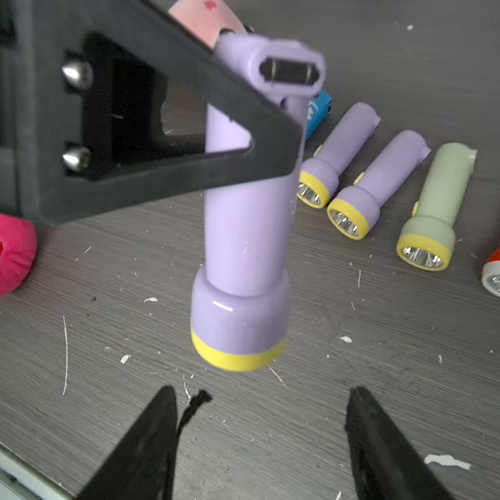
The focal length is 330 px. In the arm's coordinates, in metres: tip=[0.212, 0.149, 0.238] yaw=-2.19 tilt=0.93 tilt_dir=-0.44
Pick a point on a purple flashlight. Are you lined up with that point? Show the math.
Purple flashlight: pixel (248, 223)
Where the gripper would land if lowered straight down: (330, 389)
Error right in the image ≈ -0.003 m
Error up in the image ≈ 0.044 m
Image right, in the arm's axes = (cos(yaw), sin(yaw)) = (cos(-2.19), sin(-2.19)) = (-0.580, -0.814)
Image up, in the arm's axes = (-sin(yaw), cos(yaw)) = (0.814, -0.580)
Move = error right × image right + error up × image up = -0.003 × (-0.580, -0.814) + 0.044 × (0.814, -0.580) = (0.038, -0.023) m
Goal = tip + move = (0.212, 0.149) + (0.038, -0.023) = (0.250, 0.126) m
Length of the move = √(0.038² + (-0.023)²) = 0.044 m
Lined up (within 0.02 m)? 0.044 ≥ 0.02, so no
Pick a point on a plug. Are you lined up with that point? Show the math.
Plug: pixel (290, 70)
Where the gripper would land if lowered straight down: (330, 389)
Error right in the image ≈ 0.015 m (measured parallel to the ground, though from here the point appears left of the landing spot)
Error up in the image ≈ 0.076 m
Image right, in the arm's axes = (cos(yaw), sin(yaw)) = (cos(-2.19), sin(-2.19)) = (-0.580, -0.814)
Image up, in the arm's axes = (-sin(yaw), cos(yaw)) = (0.814, -0.580)
Move = error right × image right + error up × image up = 0.015 × (-0.580, -0.814) + 0.076 × (0.814, -0.580) = (0.053, -0.056) m
Goal = tip + move = (0.212, 0.149) + (0.053, -0.056) = (0.265, 0.093) m
Length of the move = √(0.053² + (-0.056)²) = 0.077 m
Lined up (within 0.02 m)? 0.077 ≥ 0.02, so no
